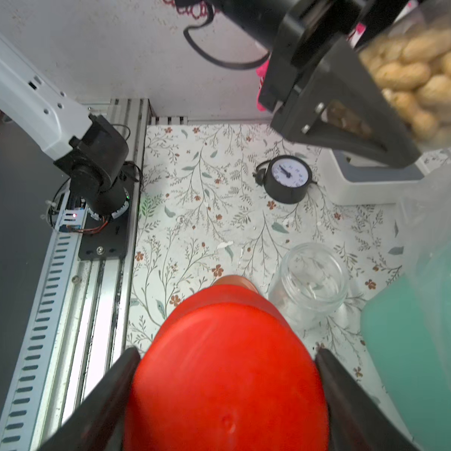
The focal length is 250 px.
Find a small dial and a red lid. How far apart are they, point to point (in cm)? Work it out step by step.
Small dial: at (289, 173), depth ≈ 48.6 cm
Red lid: at (227, 389), depth ≈ 7.2 cm
Difference in the image plane ≈ 17.7 cm
Depth difference = 48.6 − 7.2 = 41.4 cm
Distance = √(difference in the image plane² + depth difference²) = √(17.7² + 41.4²) = 45.0 cm
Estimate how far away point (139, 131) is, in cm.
57.3
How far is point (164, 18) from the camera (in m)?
0.516
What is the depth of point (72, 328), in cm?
34.9
